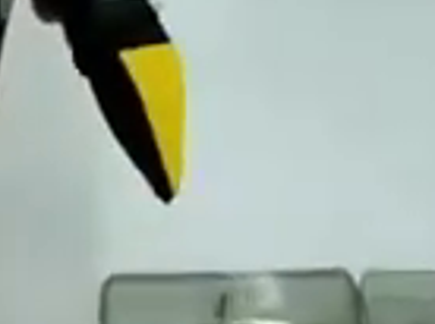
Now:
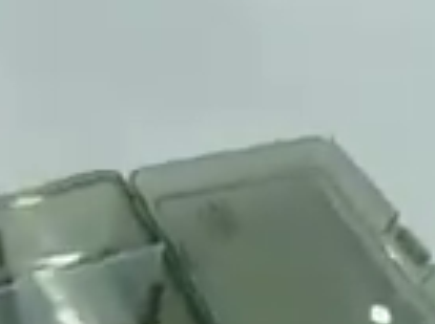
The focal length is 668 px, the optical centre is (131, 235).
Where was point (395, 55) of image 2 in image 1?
out of view
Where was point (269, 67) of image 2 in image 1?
out of view
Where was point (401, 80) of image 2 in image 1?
out of view
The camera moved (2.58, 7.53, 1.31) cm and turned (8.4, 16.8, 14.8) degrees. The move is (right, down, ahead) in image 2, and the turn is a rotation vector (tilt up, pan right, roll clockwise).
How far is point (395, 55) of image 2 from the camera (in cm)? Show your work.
In image 1: out of view, so can't triangulate
Depth ≈ 46.5 cm
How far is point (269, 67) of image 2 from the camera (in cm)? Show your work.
In image 1: out of view, so can't triangulate
Depth ≈ 44.3 cm
